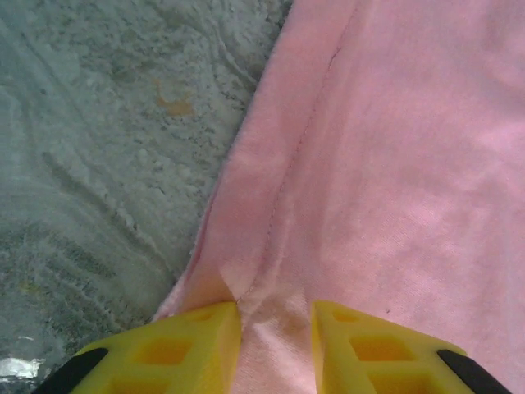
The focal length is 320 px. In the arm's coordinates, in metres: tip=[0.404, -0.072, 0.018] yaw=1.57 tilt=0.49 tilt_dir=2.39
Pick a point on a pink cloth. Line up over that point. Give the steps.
Pink cloth: pixel (371, 190)
Where the gripper would land: (267, 313)
Gap right in the image ≈ 0.035 m
Gap up in the image ≈ 0.036 m
Image right, in the arm's axes = (cos(yaw), sin(yaw)) = (cos(1.57), sin(1.57)) = (0.001, 1.000)
Image up, in the arm's axes = (-sin(yaw), cos(yaw)) = (-1.000, 0.001)
Move = gap right × image right + gap up × image up = 0.035 × (0.001, 1.000) + 0.036 × (-1.000, 0.001) = (-0.036, 0.035) m
Goal = tip + move = (0.404, -0.072) + (-0.036, 0.035) = (0.368, -0.037) m
Distance to move = √((-0.036)² + 0.035²) = 0.050 m
Lined up before moving (within 0.02 m)? 0.050 ≥ 0.02, so no
